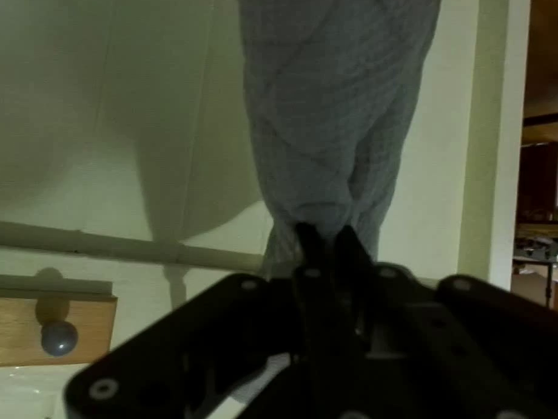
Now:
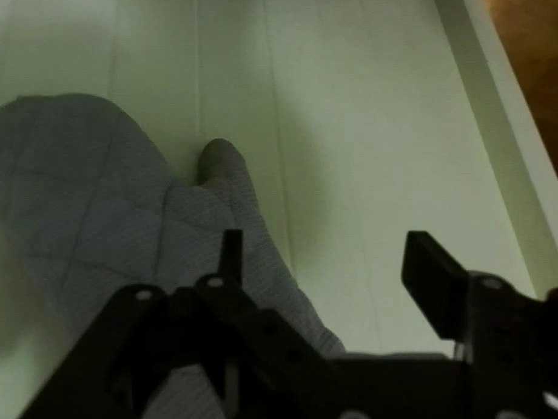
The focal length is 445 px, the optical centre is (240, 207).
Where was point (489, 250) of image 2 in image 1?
[443, 135]
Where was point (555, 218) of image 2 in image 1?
[507, 120]
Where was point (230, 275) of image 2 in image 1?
on the gripper
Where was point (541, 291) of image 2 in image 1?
[470, 178]
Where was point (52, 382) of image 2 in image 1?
on the gripper
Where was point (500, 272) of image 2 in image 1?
[444, 155]
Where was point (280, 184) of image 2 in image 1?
hidden
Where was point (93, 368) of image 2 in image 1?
on the gripper
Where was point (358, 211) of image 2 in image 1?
hidden
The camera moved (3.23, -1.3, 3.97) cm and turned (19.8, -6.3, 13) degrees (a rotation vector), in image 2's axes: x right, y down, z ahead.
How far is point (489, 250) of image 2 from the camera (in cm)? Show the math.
In image 1: (443, 135)
Lens distortion: small
Without the rotation = (443, 135) rotated by (-19.8, 6.3, -13) degrees = (497, 237)
Shift in y = 237 − 250 = -13 px
Pixels from centre = 237 − 207 = 30 px
Depth = (focal length × move down − pixels from centre × move ahead) ÷ shift = (445 × (-1.3) − 30 × 3.97) ÷ (-13) = (-578.5 − 119.1) ÷ (-13) = -697.6 ÷ (-13) = 53.7 cm
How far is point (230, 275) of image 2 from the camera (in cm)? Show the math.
In image 1: it moves with the camera, so can't triangulate
Estimated depth ≈ 12.7 cm
